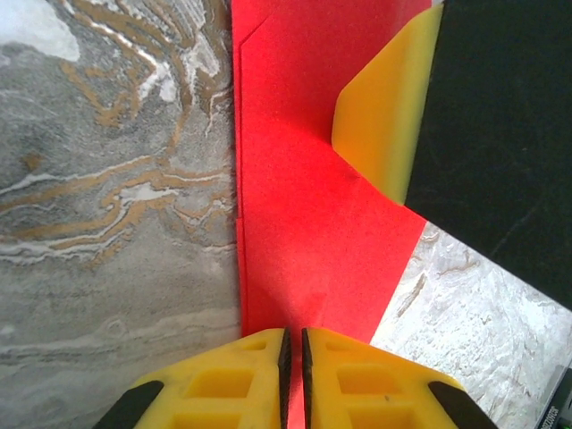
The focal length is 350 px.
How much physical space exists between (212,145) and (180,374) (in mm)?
48

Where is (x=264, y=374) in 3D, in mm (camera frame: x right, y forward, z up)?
(-5, 66, -30)

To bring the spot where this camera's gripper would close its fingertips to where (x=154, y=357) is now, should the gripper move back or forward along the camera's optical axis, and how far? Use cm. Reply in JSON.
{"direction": "back", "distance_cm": 1.8}

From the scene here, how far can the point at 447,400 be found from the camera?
0.189ft

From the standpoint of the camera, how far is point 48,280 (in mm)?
61

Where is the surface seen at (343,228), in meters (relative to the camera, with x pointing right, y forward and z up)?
(0.016, 0.105, -0.004)

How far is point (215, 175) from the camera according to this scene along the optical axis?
8.1cm

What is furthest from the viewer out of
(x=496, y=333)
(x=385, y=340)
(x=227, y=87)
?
(x=496, y=333)

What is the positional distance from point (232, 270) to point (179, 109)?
39 millimetres

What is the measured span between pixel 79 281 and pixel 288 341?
0.05m

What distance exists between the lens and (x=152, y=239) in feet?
0.24

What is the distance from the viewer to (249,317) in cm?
8.9

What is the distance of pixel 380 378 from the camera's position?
0.07m

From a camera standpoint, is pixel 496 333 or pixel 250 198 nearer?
pixel 250 198

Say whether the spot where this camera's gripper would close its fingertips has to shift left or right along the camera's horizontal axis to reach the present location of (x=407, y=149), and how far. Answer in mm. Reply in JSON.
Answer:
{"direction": "right", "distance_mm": 21}

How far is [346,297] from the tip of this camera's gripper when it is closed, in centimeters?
2.6

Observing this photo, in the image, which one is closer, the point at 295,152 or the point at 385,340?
the point at 295,152

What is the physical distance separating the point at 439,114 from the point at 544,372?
353mm

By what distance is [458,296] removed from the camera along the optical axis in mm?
175

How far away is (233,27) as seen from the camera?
79 millimetres

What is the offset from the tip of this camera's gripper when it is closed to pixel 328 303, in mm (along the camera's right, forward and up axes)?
(10, 13, 8)

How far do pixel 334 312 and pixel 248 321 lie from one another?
0.03m

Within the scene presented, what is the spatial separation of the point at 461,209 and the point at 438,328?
12.1 centimetres

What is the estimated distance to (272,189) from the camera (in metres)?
0.09

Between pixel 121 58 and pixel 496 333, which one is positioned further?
pixel 496 333

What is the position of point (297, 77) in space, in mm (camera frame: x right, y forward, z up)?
(2, 89, 35)

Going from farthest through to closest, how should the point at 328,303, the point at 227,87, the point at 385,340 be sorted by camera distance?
the point at 385,340 → the point at 328,303 → the point at 227,87
